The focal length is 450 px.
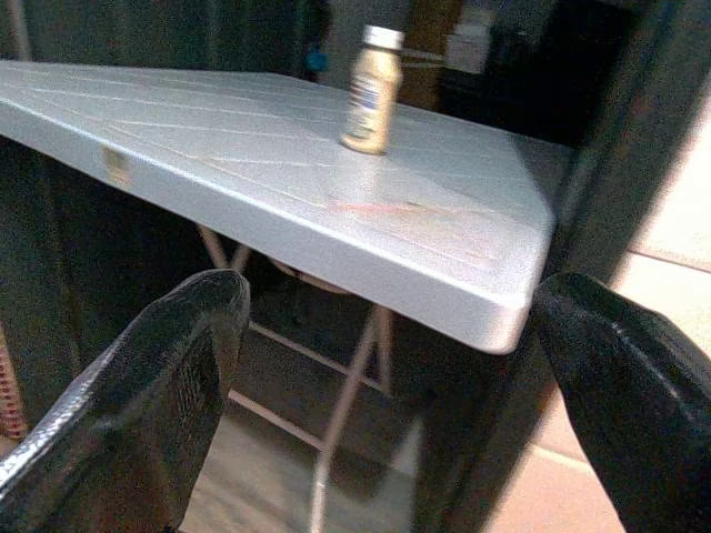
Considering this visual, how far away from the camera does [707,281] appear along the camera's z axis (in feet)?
1.154

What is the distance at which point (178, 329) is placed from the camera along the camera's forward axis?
0.225ft

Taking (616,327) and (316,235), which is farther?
(316,235)

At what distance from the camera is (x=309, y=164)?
1.532ft

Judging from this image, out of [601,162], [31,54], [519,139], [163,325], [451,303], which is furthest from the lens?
[519,139]

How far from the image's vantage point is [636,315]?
74mm

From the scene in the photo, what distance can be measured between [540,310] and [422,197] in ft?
1.170

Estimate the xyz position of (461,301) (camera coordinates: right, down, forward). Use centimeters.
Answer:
(7.1, 2.7, 29.7)

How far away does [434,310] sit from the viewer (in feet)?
1.003

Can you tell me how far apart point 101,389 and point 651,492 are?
78 millimetres

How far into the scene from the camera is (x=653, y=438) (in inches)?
2.53

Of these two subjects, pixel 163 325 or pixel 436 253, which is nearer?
pixel 163 325

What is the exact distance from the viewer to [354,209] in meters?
0.380

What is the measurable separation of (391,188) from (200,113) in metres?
0.292

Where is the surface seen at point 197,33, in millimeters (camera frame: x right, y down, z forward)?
(-321, -463, 920)

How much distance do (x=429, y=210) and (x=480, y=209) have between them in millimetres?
62

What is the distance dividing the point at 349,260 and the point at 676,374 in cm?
26.7

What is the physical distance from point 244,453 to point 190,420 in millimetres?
985

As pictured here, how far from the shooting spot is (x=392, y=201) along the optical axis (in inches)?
16.35

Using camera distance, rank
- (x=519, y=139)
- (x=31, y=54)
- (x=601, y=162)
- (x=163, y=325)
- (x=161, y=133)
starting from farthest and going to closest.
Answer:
(x=519, y=139) > (x=31, y=54) > (x=161, y=133) > (x=601, y=162) > (x=163, y=325)

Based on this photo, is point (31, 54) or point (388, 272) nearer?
point (388, 272)

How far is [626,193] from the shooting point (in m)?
0.351

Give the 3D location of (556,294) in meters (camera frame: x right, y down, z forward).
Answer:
(0.041, 0.007, 0.091)
